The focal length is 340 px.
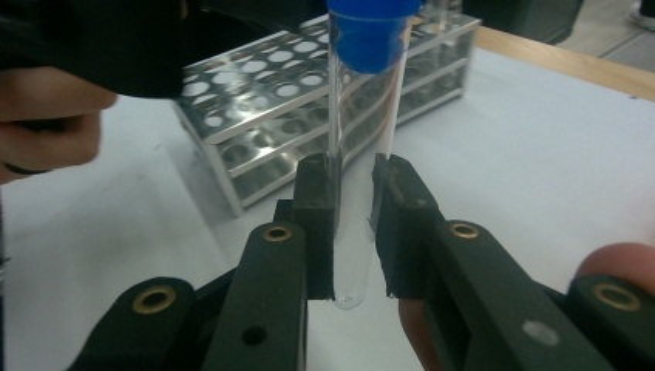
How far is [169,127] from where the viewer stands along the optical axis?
1.120 feet

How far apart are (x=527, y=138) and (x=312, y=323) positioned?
229 mm

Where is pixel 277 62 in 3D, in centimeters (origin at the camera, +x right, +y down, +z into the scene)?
(-3.8, -9.3, 25.5)

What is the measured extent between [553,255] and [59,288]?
315 millimetres

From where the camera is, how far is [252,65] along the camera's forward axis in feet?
0.836

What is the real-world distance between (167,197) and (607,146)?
1.154ft

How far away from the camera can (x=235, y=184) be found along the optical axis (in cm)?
23.7

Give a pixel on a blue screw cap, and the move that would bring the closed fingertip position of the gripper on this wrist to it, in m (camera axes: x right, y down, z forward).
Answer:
(373,37), offset (-0.002, -0.028, -0.063)

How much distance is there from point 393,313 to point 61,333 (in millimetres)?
196

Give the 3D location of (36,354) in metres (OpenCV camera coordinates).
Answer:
(-0.165, 0.096, 0.190)

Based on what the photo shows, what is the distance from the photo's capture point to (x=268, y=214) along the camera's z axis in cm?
24.8

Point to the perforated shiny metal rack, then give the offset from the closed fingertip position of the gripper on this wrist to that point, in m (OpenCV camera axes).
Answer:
(309,99), offset (-0.020, -0.064, 0.113)

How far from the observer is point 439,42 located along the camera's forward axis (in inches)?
10.50

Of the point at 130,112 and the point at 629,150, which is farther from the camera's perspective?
the point at 130,112

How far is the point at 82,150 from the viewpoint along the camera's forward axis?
0.163 metres

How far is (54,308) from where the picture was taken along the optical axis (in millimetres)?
210

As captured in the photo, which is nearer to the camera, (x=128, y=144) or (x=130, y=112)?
(x=128, y=144)

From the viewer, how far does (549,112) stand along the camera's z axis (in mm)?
299

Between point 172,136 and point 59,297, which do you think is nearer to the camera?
point 59,297
